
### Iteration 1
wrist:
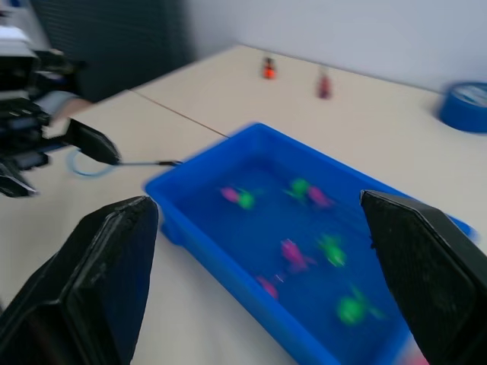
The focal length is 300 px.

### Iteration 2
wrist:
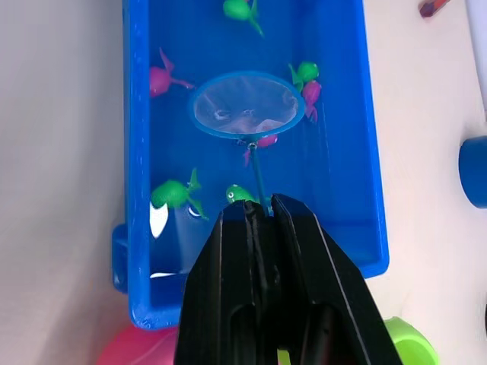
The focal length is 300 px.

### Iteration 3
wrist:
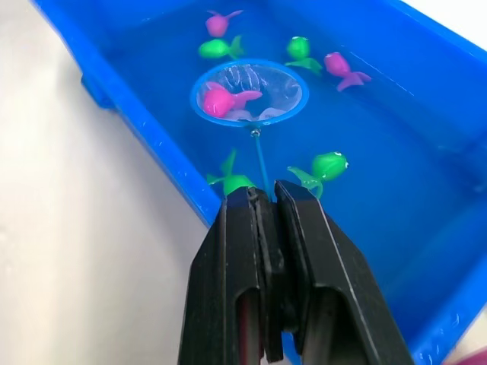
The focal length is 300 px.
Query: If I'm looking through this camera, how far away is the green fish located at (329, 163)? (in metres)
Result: 0.192 metres
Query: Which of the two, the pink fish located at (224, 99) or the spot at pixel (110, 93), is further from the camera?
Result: The pink fish located at (224, 99)
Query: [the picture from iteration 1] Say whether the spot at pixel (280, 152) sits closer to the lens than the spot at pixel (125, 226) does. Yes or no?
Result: No
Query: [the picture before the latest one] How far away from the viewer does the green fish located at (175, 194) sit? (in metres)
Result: 0.197 metres
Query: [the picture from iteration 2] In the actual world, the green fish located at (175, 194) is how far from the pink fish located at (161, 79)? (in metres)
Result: 0.080 metres
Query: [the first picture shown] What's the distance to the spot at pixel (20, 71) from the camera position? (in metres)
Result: 0.245 metres
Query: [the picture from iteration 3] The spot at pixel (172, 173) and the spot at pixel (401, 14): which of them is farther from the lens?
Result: The spot at pixel (401, 14)
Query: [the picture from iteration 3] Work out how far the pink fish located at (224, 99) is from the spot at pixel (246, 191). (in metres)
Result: 0.129 metres
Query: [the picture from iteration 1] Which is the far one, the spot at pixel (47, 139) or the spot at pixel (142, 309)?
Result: The spot at pixel (47, 139)
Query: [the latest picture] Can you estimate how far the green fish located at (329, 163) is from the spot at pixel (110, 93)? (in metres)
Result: 0.136 metres
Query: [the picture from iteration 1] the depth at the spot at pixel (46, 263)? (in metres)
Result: 0.061 metres
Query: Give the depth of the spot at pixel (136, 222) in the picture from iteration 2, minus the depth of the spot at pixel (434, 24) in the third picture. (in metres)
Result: -0.052 metres
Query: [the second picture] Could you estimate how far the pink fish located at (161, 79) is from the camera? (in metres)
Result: 0.205 metres
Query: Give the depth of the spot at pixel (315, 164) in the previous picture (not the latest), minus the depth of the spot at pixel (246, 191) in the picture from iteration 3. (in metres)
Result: 0.187 metres
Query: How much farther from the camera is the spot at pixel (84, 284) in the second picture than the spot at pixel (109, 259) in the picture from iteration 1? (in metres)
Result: 0.109 metres
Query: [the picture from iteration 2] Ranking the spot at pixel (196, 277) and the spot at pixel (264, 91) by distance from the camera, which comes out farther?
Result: The spot at pixel (264, 91)
